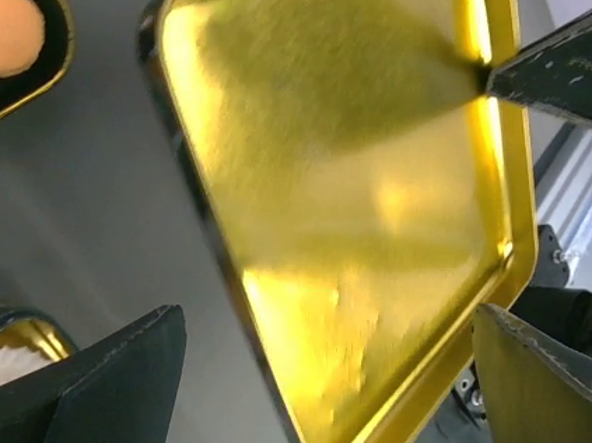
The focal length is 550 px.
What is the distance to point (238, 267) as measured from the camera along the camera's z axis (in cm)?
15.8

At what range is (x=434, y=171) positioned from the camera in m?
0.231

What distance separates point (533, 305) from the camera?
16.92 inches

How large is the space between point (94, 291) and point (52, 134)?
0.245ft

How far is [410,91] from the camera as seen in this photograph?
0.215 meters

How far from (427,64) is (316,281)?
10.1cm

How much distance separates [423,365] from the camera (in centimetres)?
23.2

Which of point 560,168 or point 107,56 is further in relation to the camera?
point 560,168

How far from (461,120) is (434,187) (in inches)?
1.36

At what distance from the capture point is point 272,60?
0.165 metres

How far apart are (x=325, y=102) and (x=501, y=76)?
3.94 inches

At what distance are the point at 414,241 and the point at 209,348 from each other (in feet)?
0.447

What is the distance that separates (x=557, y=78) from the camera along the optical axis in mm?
226

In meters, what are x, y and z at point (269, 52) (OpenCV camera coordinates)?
(-0.008, -0.050, 0.165)

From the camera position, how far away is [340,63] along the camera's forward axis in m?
0.187

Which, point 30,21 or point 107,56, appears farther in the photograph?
point 107,56

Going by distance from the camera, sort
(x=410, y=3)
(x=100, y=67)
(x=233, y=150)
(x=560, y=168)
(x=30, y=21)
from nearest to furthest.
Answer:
1. (x=233, y=150)
2. (x=410, y=3)
3. (x=30, y=21)
4. (x=100, y=67)
5. (x=560, y=168)

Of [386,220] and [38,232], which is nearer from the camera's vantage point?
[386,220]

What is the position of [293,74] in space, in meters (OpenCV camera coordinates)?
(-0.001, -0.045, 0.172)

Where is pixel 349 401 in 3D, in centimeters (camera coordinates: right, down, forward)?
(2.0, 6.7, 20.0)

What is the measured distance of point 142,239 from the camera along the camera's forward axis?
0.278m

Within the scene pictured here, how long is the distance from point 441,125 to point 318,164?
0.250 ft

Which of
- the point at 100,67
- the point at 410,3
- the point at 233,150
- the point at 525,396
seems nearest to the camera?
the point at 525,396
